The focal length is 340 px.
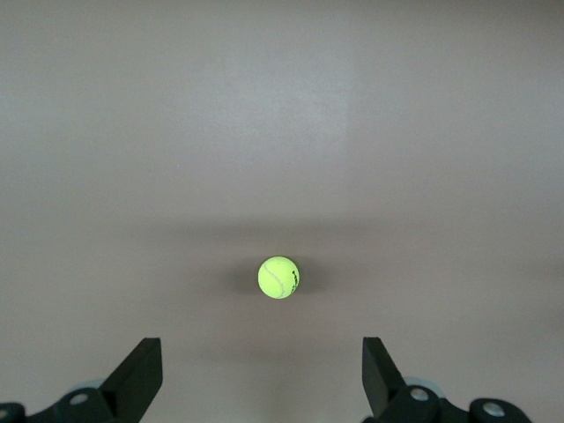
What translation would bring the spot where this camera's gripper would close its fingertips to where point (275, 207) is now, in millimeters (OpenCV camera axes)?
(-5, -75, 388)

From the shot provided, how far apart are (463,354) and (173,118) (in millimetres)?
635

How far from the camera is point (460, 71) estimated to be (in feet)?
1.691

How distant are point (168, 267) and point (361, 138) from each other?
378mm

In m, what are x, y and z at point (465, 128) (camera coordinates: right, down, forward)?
(0.283, -0.136, 0.531)

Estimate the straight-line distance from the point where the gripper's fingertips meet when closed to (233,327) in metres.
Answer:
0.453

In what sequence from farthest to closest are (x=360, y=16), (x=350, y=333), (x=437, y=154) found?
(x=350, y=333) > (x=437, y=154) > (x=360, y=16)

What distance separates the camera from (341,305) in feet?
1.917

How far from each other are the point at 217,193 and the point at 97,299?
279mm

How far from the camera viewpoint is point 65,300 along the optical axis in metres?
0.579

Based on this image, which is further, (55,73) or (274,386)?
(274,386)

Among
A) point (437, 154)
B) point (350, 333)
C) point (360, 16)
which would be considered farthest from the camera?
point (350, 333)

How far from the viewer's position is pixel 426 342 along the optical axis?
59.7 centimetres

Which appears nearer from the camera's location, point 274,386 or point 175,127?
point 175,127

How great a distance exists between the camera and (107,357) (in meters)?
0.599

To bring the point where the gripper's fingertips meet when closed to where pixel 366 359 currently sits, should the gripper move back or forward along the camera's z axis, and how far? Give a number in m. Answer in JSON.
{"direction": "back", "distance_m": 0.019}

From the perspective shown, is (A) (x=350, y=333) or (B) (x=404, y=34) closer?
(B) (x=404, y=34)

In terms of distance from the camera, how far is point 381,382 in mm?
119

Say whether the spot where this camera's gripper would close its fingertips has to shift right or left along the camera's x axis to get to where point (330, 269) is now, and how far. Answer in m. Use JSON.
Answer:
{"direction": "right", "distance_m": 0.086}

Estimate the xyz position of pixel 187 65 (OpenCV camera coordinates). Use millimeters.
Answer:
(-147, -225, 511)

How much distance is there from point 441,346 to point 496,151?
1.131 feet

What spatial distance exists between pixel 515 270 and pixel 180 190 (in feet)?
1.891

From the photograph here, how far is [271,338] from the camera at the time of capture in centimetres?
59.5

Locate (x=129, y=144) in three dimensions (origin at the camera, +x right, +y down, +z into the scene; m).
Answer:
(-0.242, -0.110, 0.532)

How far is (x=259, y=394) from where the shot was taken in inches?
24.23

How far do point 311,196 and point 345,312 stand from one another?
209 mm

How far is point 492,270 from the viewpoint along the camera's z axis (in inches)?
22.62
